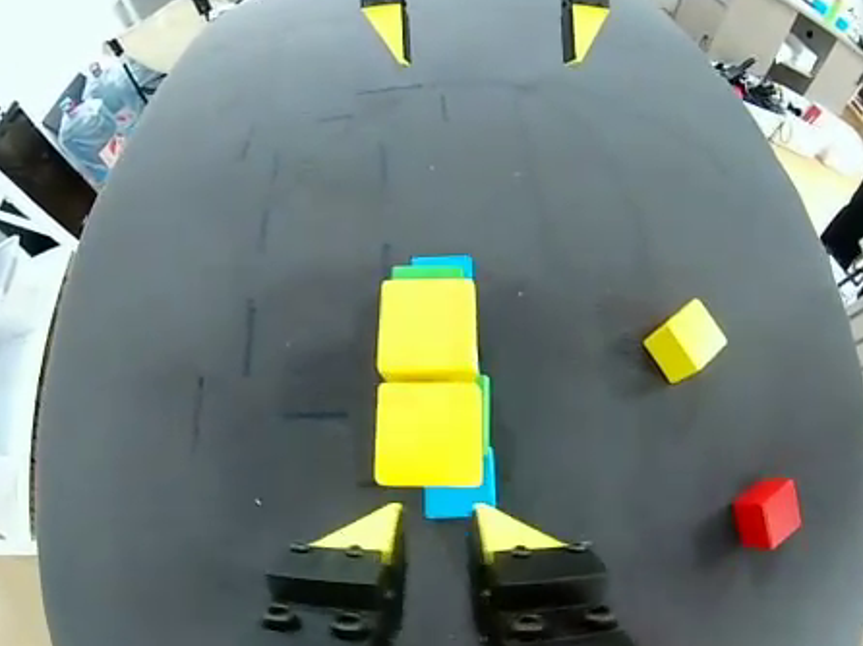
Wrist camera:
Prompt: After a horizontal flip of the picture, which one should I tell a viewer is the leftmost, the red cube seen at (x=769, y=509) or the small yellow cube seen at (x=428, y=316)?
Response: the red cube

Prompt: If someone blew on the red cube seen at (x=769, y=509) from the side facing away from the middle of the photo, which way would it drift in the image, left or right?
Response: left

